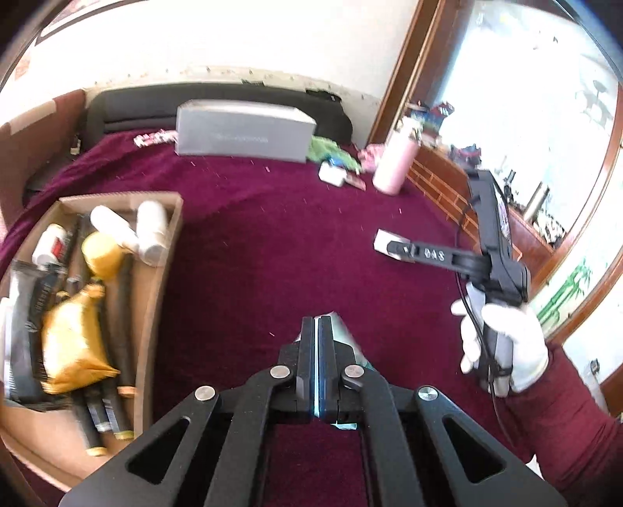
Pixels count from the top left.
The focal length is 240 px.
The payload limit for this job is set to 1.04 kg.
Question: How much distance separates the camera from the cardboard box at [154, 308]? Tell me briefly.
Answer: The cardboard box at [154, 308] is at a depth of 13.9cm.

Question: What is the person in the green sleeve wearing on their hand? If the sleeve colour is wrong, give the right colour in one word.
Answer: Maroon

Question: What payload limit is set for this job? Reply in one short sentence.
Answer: The payload limit is 1.04 kg.

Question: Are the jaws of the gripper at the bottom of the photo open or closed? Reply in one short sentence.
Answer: The gripper's jaws look closed, with their tips close together.

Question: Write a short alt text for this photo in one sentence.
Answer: A gloved hand holds a gripper device over a bed with a dark purple cover, beside a tray of assorted items.

